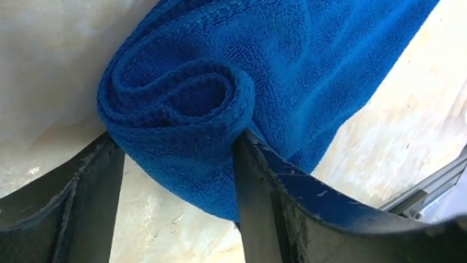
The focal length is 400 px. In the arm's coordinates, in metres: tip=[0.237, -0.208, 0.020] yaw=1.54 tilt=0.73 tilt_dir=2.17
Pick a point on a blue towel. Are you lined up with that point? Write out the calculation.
Blue towel: at (264, 48)
Where the gripper would land if lowered vertically: (174, 137)
Error right in the image ≈ 0.040 m
Error up in the image ≈ 0.027 m
Image right, in the arm's axes = (cos(yaw), sin(yaw)) = (cos(1.54), sin(1.54)) = (0.031, 1.000)
Image up, in the arm's axes = (-sin(yaw), cos(yaw)) = (-1.000, 0.031)
Move = error right × image right + error up × image up = 0.040 × (0.031, 1.000) + 0.027 × (-1.000, 0.031) = (-0.026, 0.041) m
Goal = tip + move = (0.237, -0.208) + (-0.026, 0.041) = (0.211, -0.167) m
Length of the move = √((-0.026)² + 0.041²) = 0.049 m
Lined up (within 0.02 m)? 0.049 ≥ 0.02, so no
